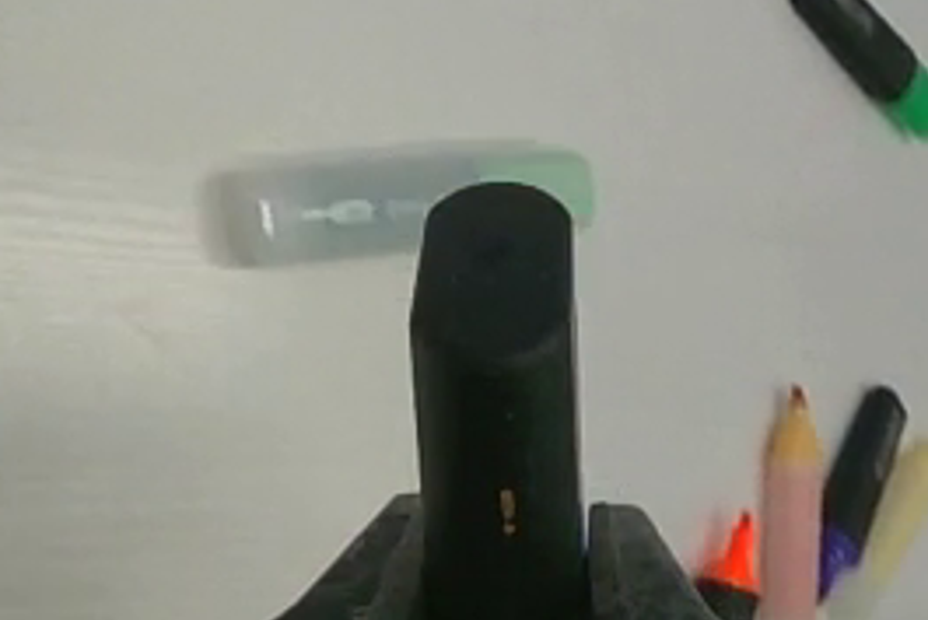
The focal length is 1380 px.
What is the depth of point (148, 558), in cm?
30.9
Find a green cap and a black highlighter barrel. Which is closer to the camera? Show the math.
Green cap: at (926, 106), depth ≈ 56.7 cm
Black highlighter barrel: at (488, 320), depth ≈ 10.0 cm
Depths: 10.0 < 56.7
Closer: black highlighter barrel
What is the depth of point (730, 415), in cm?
48.5
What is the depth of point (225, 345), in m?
0.33
